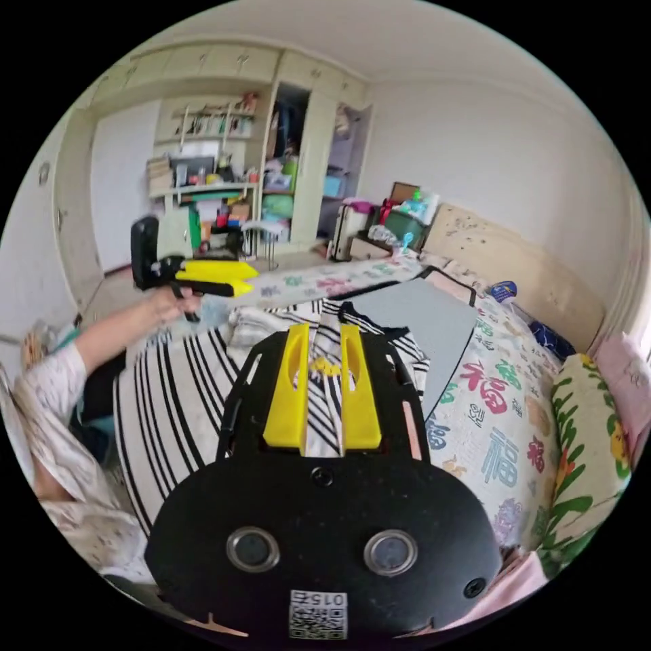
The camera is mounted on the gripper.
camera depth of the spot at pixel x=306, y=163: 243 cm
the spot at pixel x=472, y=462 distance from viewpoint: 41 cm
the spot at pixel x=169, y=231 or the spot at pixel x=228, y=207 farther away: the spot at pixel x=228, y=207
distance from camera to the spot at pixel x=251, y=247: 287 cm
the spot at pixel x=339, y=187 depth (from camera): 312 cm
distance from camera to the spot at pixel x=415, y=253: 223 cm
